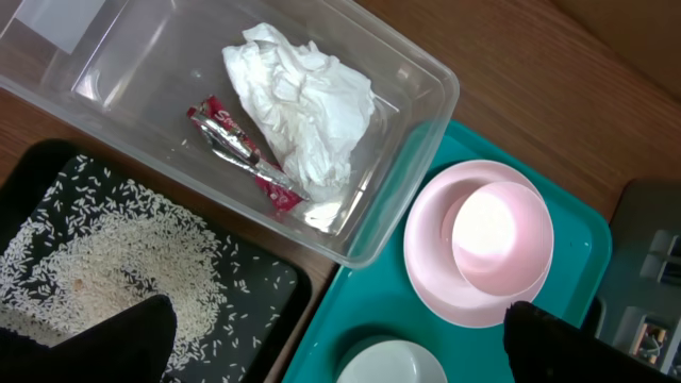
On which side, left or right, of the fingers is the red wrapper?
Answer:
Left.
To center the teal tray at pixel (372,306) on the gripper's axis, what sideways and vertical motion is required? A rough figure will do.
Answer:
34 millimetres to the right, then 206 millimetres down.
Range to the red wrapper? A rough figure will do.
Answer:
About 341 millimetres.
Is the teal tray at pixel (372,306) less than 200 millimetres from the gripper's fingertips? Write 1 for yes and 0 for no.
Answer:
0
